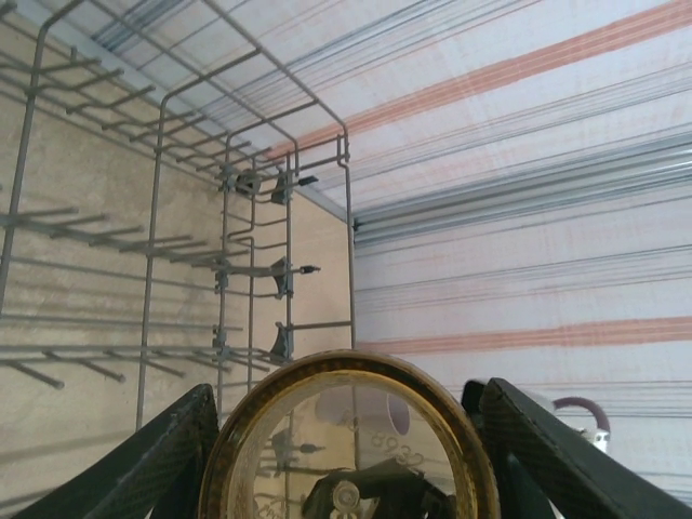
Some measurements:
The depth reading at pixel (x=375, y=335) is 83 cm.
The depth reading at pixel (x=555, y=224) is 71 cm.
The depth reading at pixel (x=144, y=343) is 39 cm.
